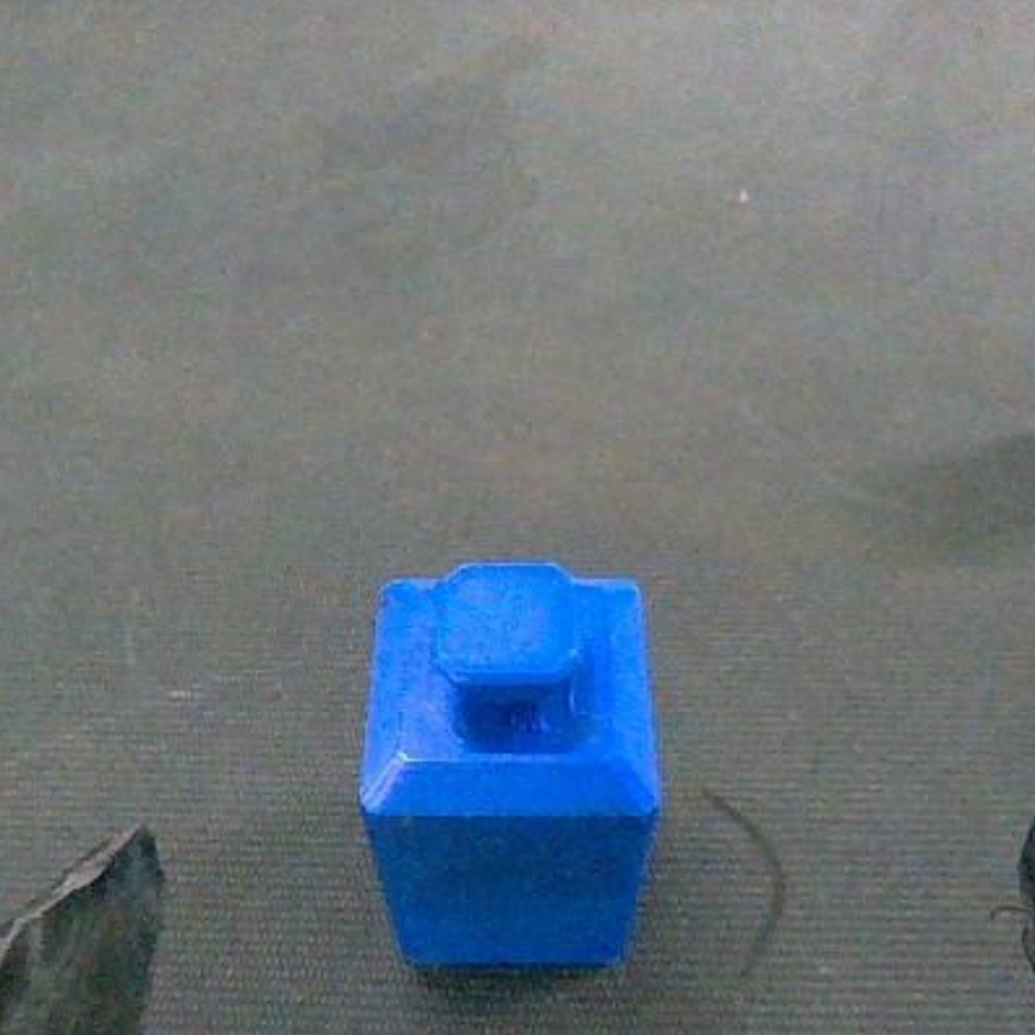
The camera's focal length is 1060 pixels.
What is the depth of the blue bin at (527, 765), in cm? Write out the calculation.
Actual span ≈ 4.5 cm
Endpoints: (363, 765), (655, 765)
Span in the image = 655 − 363 = 292 px
Depth = focal length × actual span ÷ span in the image = 1060 × 4.5 ÷ 292 = 16.3 cm
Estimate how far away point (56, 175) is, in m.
0.42
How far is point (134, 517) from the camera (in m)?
0.30
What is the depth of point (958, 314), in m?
0.35
